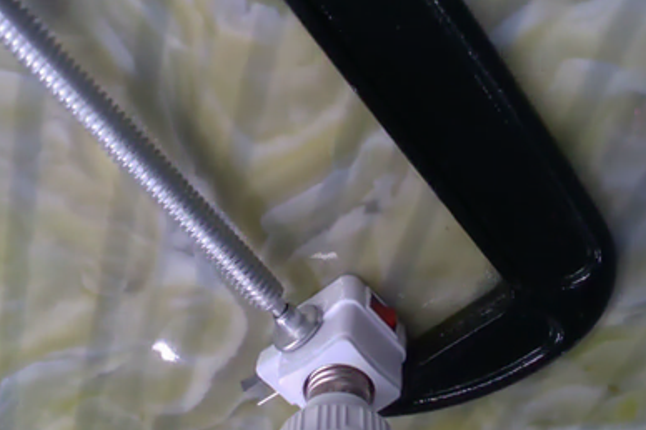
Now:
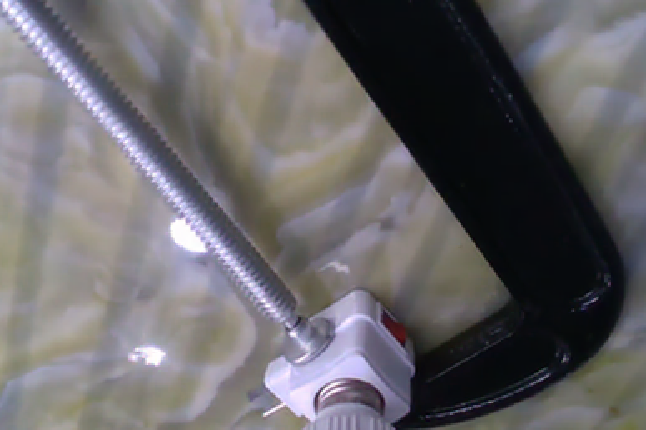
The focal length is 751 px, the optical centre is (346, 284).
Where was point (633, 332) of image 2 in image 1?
[627, 308]
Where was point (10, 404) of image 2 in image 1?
[7, 401]
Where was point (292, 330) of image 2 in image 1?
[279, 318]
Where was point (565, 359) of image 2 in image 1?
[558, 338]
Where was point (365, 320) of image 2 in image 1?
[353, 305]
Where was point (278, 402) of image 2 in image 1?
[272, 391]
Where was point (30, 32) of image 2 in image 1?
out of view
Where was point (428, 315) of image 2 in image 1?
[419, 299]
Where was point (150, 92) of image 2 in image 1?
[126, 83]
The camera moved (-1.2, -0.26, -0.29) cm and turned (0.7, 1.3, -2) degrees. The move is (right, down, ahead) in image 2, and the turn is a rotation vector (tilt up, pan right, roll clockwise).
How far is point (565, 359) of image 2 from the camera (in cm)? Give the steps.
Match in image 1: (558, 338)
Lens distortion: small
Without the rotation = (558, 338) rotated by (-0.7, -1.3, 2) degrees = (538, 354)
Shift in x = 538 − 565 = -27 px
Pixels from centre = 538 − 346 = 192 px
Depth = (focal length × move right − pixels from centre × move ahead) ÷ shift = (751 × (-1.2) − 192 × (-0.29)) ÷ (-27) = (-901.2 − (-55.68)) ÷ (-27) = -845.52 ÷ (-27) = 31.3 cm
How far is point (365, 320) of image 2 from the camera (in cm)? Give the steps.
Match in image 1: (353, 305)
Lens distortion: small
Without the rotation = (353, 305) rotated by (-0.7, -1.3, 2) degrees = (335, 314)
Shift in x = 335 − 365 = -30 px
Pixels from centre = 335 − 346 = -11 px
Depth = (focal length × move right − pixels from centre × move ahead) ÷ shift = (751 × (-1.2) − (-11) × (-0.29)) ÷ (-30) = (-901.2 − 3.19) ÷ (-30) = -904.39 ÷ (-30) = 30.1 cm
